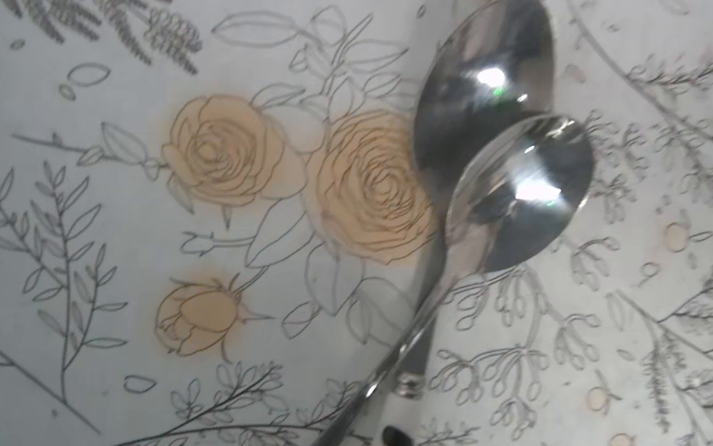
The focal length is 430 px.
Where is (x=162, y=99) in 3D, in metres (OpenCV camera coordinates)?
(-0.047, -0.028, 0.114)

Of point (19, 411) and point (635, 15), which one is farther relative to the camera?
point (635, 15)

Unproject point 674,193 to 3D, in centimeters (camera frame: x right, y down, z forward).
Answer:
(10.2, -0.9, 12.9)

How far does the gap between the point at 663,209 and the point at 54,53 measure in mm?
172

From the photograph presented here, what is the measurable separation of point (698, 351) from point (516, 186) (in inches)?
3.56

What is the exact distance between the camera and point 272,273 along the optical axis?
11.5 centimetres

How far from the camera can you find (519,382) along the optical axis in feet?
0.397

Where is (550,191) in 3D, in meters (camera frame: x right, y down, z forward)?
(0.048, -0.007, 0.102)

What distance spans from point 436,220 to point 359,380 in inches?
1.81

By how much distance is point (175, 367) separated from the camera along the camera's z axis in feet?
0.366

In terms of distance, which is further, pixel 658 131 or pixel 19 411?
pixel 658 131

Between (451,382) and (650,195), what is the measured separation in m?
0.083

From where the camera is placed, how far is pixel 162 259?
11.2 centimetres

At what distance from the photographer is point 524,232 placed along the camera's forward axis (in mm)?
105

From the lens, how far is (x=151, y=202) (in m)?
0.113

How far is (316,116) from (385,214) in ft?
0.099

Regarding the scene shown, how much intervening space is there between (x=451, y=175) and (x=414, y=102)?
2.3cm

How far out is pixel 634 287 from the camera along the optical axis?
4.97 inches

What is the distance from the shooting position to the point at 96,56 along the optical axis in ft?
0.370

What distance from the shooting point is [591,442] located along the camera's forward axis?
123mm
